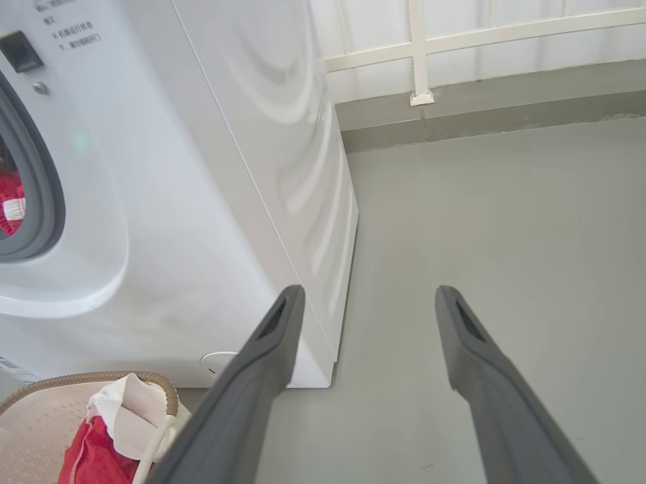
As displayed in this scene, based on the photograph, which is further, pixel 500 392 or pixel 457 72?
pixel 457 72

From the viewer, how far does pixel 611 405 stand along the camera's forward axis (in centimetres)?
35.5

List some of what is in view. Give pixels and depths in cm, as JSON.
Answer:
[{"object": "white railing", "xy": [531, 32], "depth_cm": 91.1}, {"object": "white washing machine", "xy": [218, 168], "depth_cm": 26.2}, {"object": "cream basket", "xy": [16, 417], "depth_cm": 45.2}]

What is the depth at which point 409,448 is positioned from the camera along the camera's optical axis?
0.391 m

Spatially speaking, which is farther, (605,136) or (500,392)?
(605,136)

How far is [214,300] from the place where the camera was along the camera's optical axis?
34.8cm

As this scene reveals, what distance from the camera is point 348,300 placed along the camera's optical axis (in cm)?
60.6

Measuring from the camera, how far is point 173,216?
11.05 inches

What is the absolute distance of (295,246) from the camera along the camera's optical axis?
0.386m

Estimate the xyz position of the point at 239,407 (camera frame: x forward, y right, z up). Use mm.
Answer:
(66, -17, -33)

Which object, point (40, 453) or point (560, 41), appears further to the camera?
point (560, 41)

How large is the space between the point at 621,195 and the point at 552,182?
0.442 feet

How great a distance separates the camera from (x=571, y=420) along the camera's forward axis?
357 millimetres

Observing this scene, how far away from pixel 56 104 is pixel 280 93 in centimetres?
21.0

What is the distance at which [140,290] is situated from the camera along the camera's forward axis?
1.167 ft

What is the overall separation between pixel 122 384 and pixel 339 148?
521mm

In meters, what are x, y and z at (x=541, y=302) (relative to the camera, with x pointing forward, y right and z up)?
(0.492, 0.350, -0.096)

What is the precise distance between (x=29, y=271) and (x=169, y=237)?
0.231 m
